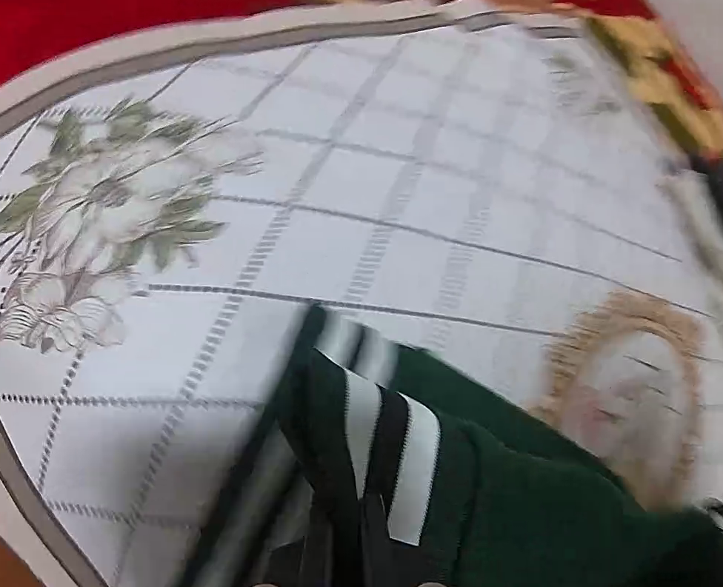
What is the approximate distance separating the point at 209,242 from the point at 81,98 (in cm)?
14.8

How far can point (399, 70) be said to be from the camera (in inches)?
13.95

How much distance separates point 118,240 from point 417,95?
0.819 feet

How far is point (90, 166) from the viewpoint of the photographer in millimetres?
238

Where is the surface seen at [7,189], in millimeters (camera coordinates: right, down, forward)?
(-210, -77, 213)

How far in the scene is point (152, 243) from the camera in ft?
0.78

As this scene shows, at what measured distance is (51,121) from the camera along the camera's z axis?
23.6 centimetres

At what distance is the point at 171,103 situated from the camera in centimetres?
27.2

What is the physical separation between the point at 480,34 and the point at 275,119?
0.950 ft

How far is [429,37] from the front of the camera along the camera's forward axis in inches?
15.57

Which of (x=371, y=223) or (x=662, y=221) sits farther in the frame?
(x=662, y=221)

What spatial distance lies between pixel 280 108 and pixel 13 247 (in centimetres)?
19.3

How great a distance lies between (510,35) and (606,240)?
0.28 meters

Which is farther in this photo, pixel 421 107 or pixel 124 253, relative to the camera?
pixel 421 107

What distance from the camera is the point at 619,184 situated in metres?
0.42

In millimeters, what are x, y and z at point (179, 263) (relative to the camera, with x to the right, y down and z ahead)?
(-99, -19, 239)

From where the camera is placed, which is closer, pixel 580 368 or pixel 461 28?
pixel 580 368

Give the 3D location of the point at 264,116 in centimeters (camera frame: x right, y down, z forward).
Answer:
(-6.3, -12.3, 29.1)

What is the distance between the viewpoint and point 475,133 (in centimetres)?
35.2

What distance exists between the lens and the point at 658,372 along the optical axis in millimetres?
351

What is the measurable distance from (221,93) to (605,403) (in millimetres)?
358
